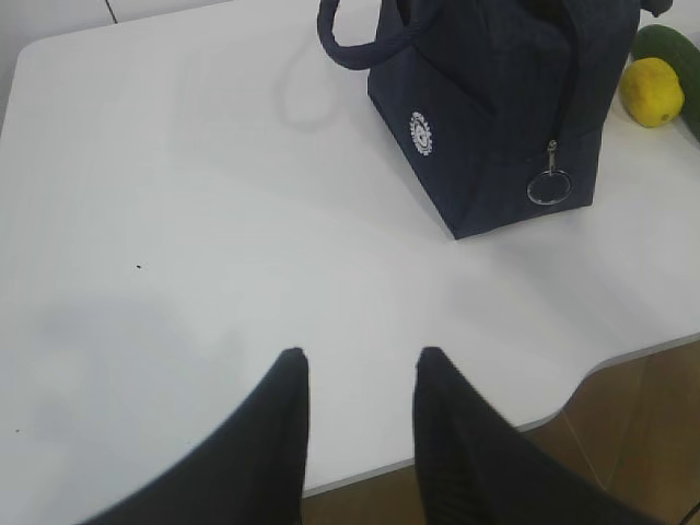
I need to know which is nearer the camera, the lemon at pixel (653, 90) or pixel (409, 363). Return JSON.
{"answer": "pixel (409, 363)"}

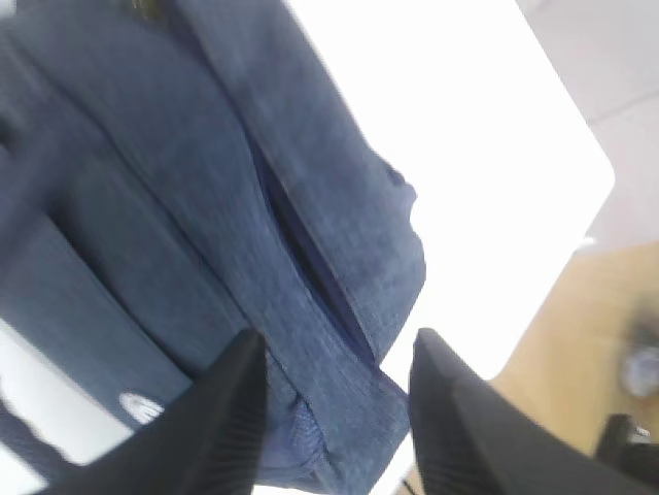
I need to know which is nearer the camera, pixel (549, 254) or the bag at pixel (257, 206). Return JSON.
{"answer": "bag at pixel (257, 206)"}

